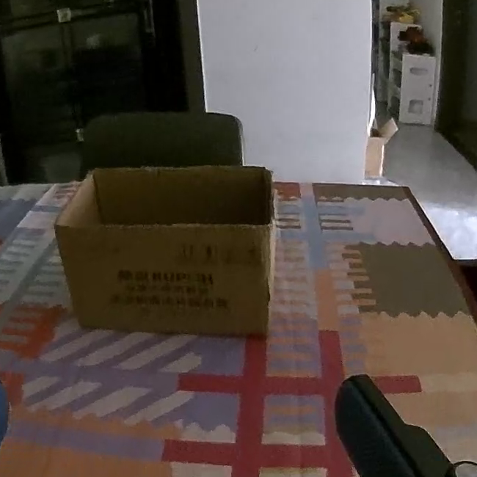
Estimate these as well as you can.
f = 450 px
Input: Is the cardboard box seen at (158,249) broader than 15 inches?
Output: No.
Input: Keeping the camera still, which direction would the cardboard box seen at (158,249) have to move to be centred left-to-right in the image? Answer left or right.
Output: Right.
